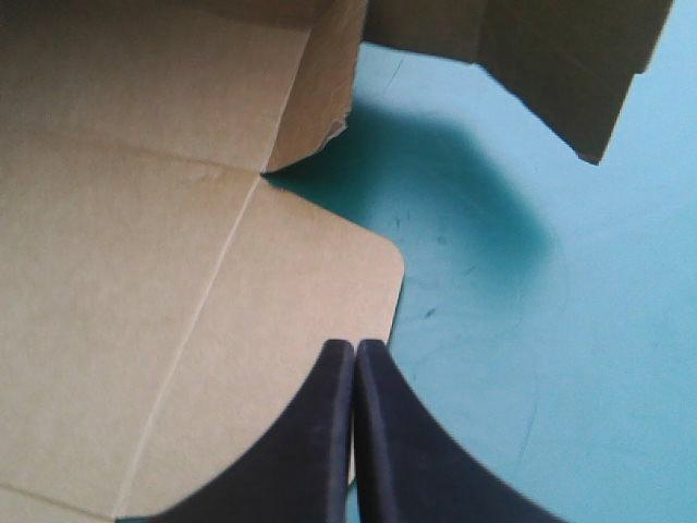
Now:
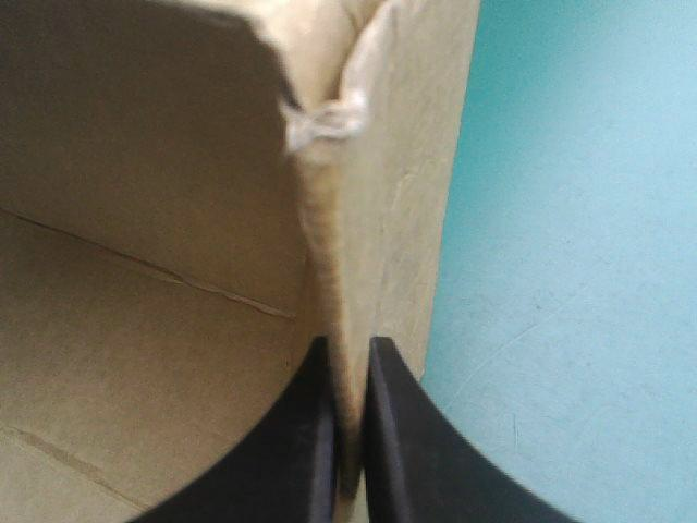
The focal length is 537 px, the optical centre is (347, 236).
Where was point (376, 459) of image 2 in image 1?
on the gripper
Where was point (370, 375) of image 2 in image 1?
on the gripper
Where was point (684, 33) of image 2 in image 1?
out of view
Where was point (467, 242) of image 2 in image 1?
out of view
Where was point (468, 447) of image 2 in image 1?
on the gripper
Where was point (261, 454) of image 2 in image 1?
on the gripper
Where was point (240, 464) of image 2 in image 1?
on the gripper
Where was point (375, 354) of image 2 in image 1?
on the gripper
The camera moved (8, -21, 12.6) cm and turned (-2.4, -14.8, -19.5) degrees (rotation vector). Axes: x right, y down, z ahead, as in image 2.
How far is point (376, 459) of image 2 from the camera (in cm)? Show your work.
Match in image 1: it moves with the camera, so can't triangulate
Depth ≈ 8.7 cm
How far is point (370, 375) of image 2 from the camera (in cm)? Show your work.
Match in image 1: it moves with the camera, so can't triangulate
Depth ≈ 10.1 cm
